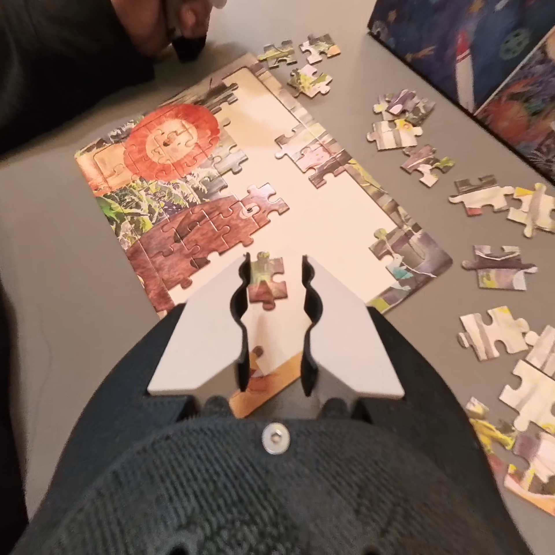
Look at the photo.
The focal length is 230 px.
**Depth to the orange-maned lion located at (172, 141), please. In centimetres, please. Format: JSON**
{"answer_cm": 23.5}

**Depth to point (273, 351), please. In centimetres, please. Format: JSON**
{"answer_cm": 17.5}

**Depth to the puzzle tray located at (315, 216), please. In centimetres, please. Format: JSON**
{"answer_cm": 20.1}

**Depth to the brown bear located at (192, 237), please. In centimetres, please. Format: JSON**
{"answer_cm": 20.5}

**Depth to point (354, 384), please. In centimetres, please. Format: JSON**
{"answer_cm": 6.5}

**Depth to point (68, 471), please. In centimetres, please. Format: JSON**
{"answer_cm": 4.8}

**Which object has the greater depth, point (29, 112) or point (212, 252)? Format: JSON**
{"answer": "point (29, 112)"}

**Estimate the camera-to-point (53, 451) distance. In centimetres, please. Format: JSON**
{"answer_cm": 17.1}

